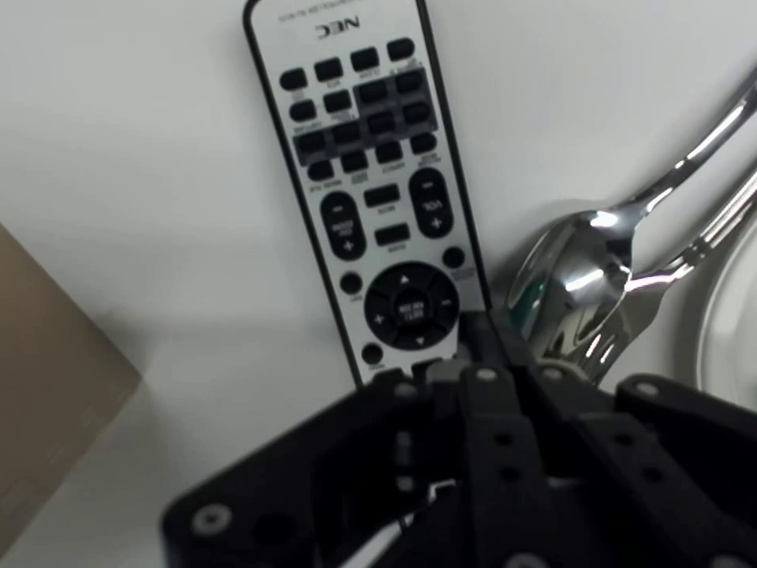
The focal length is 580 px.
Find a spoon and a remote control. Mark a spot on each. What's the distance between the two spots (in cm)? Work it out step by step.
Spoon: at (571, 277), depth ≈ 19.0 cm
Remote control: at (382, 181), depth ≈ 17.5 cm
Gap across the image ≈ 6.8 cm
Depth gap = 19.0 - 17.5 = 1.5 cm
Straight-line distance = √(gap across the image² + depth gap²) = √(6.8² + 1.5²) = 7.0 cm
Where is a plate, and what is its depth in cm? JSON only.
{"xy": [717, 315], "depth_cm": 19.7}
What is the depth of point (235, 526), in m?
0.084
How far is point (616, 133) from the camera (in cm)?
19.1
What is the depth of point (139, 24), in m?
0.178
